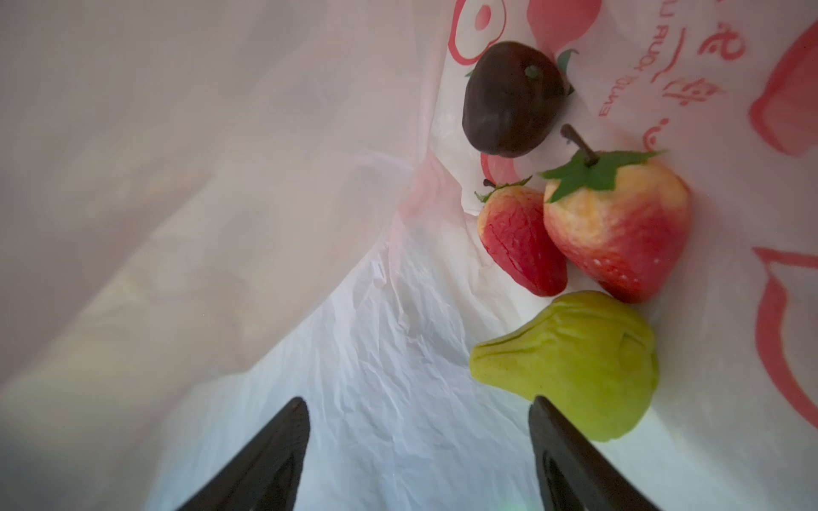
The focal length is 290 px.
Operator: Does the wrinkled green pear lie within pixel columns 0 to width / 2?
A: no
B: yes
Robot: A
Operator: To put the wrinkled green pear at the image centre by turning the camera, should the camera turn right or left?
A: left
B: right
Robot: B
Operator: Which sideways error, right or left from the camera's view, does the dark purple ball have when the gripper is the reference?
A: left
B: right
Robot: B
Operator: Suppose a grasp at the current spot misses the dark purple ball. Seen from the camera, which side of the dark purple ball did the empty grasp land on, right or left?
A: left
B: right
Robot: A
